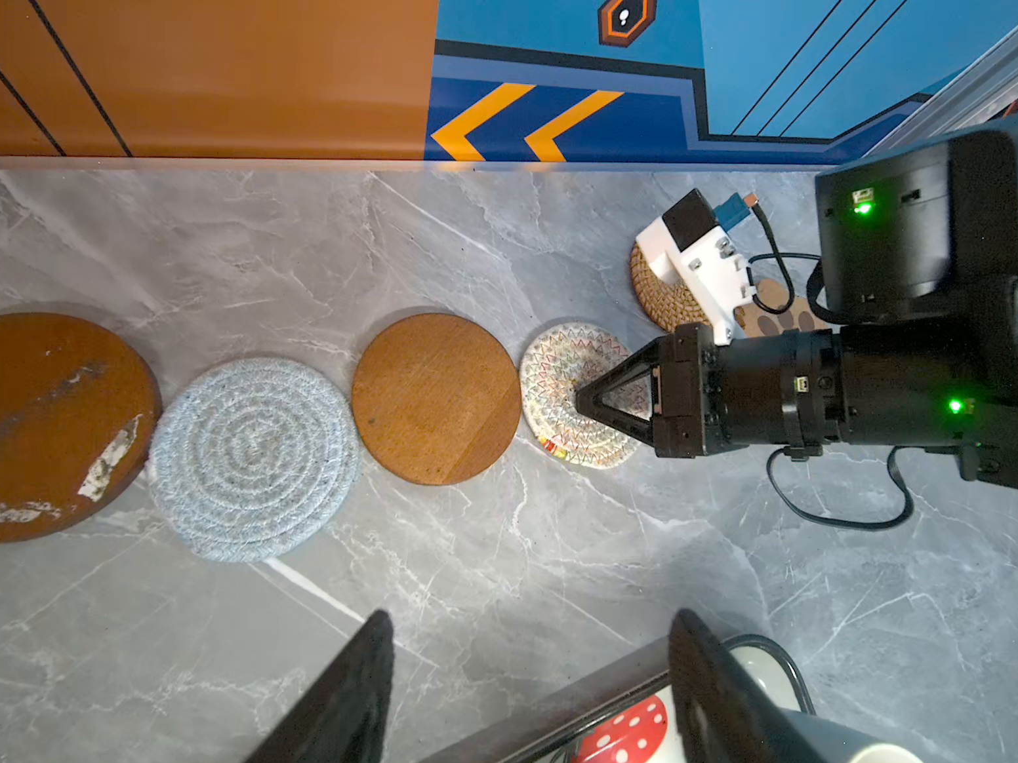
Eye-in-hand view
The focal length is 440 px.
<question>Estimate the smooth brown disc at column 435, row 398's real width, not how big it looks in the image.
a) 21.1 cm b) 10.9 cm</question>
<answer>b)</answer>
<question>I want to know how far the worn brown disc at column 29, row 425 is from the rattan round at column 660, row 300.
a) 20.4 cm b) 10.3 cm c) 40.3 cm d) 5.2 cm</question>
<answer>c)</answer>
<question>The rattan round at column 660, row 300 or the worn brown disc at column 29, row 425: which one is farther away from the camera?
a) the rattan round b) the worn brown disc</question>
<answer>a)</answer>
